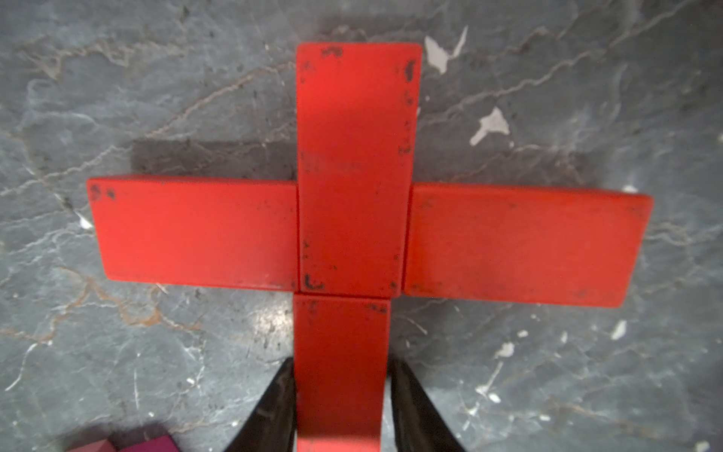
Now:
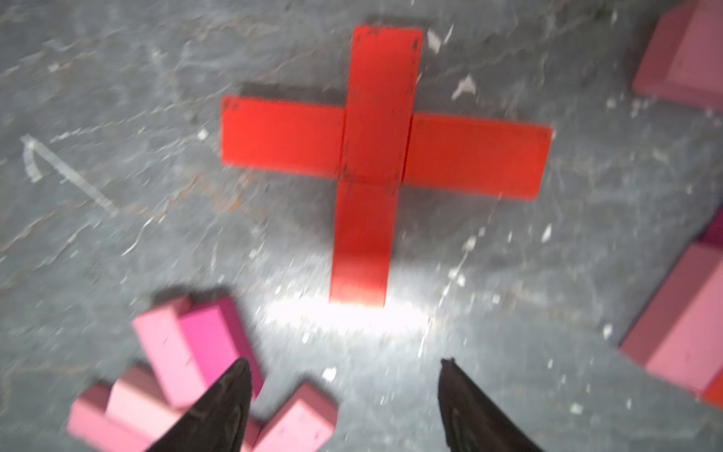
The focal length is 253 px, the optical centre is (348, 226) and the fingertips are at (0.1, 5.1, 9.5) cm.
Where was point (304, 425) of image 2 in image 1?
out of view
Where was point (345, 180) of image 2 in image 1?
[308, 300]
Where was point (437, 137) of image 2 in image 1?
[454, 219]
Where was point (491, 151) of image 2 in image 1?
[547, 240]
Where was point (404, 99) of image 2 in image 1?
[397, 164]
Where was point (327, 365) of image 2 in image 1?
out of view
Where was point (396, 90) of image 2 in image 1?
[382, 151]
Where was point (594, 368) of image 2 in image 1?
out of view
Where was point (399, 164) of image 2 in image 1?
[395, 268]
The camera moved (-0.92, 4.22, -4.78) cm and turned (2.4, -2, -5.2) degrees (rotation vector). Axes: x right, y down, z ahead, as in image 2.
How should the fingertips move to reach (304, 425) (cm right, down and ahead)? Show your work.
Same point in image 1: out of view, so can't triangulate
Estimated depth ≈ 15.3 cm
Right of the camera ≈ -2.6 cm
Down from the camera ≈ 11.2 cm
From the fingertips = (right, down, depth) - fingertips = (-2.6, 11.2, 15.3) - (0.1, 5.1, 9.5) = (-2.7, 6.1, 5.8) cm
Is that point where the fingertips would close? no
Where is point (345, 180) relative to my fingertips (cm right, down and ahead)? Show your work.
Same point in image 1: (308, 300)
Lens distortion: small
With the camera's turn undone = (308, 300) rotated by (-2.4, 2, 5.2) degrees = (309, 308)
Disparity in y = 308 - 180 = 128 px
Pixels from centre = 308 - 226 = 82 px
Depth = (focal length · move down - pixels from centre · move ahead) / disparity = (253 · 4.22 - 82 · (-4.78)) / 128 = (1067.66 - (-391.96)) / 128 = 1459.62 / 128 = 11.4 cm
Right of the camera ≈ -0.1 cm
Down from the camera ≈ -1.9 cm
From the fingertips = (right, down, depth) - fingertips = (-0.1, -1.9, 11.4) - (0.1, 5.1, 9.5) = (-0.2, -7.0, 1.9) cm
Is that point where the fingertips would close? no
